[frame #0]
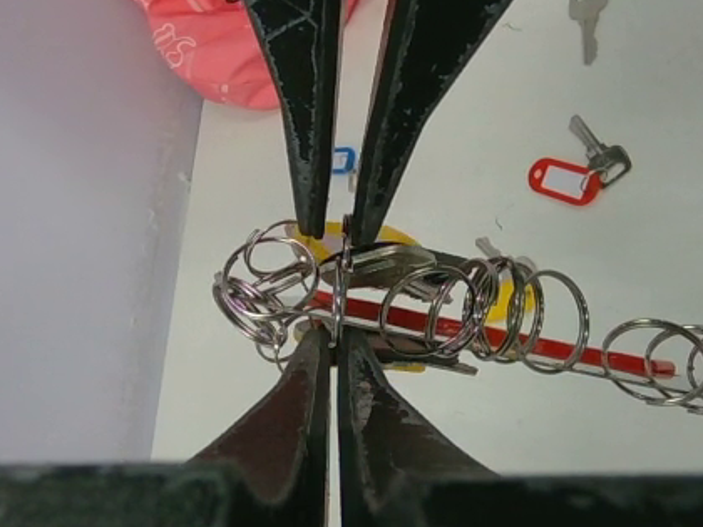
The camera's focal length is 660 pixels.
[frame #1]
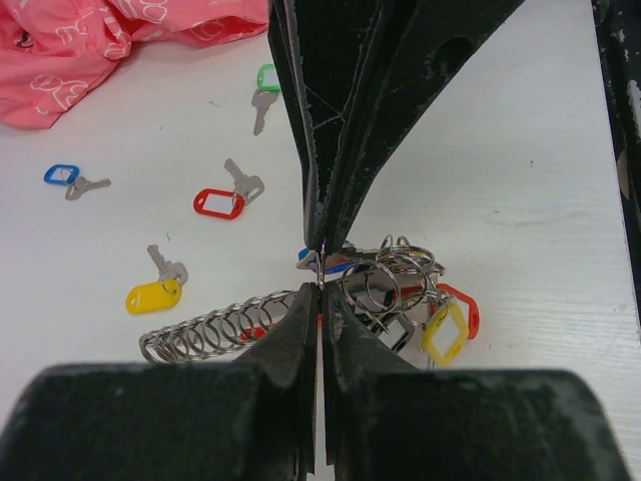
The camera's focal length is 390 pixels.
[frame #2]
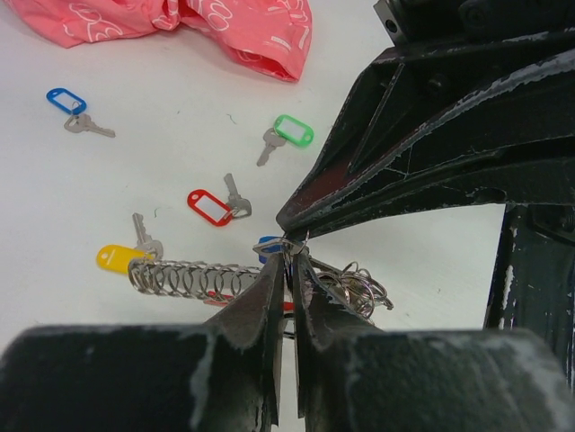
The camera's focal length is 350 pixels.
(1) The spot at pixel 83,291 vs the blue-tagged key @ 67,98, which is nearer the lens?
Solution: spot at pixel 83,291
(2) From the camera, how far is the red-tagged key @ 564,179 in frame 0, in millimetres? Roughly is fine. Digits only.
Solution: 388
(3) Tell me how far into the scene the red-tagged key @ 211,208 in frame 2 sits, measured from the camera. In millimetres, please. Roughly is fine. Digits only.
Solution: 326
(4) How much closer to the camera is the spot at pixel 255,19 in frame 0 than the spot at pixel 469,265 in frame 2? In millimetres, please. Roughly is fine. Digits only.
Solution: 238
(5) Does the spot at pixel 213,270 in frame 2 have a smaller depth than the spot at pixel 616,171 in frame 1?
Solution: yes
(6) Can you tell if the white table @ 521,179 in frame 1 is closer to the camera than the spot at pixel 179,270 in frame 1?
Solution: yes
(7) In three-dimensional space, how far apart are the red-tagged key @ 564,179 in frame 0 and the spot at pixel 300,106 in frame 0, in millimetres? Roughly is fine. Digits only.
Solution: 313
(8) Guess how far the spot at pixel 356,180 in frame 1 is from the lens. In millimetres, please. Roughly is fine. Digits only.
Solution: 111
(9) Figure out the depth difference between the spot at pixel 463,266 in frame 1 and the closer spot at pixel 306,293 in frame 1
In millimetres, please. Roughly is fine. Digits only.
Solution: 100
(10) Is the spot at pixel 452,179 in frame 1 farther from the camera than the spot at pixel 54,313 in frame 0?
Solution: no
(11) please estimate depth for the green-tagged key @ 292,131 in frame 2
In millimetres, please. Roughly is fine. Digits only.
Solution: 374
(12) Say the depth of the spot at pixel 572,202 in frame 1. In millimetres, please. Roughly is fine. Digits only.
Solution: 225
